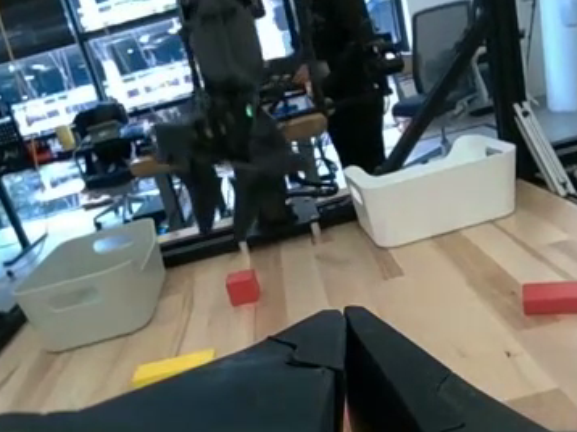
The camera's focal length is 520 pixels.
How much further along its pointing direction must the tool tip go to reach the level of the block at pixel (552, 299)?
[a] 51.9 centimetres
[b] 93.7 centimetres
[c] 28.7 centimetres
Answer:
c
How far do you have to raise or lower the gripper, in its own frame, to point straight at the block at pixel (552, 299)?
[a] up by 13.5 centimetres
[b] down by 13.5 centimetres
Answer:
b
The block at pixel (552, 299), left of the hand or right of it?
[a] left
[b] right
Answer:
b
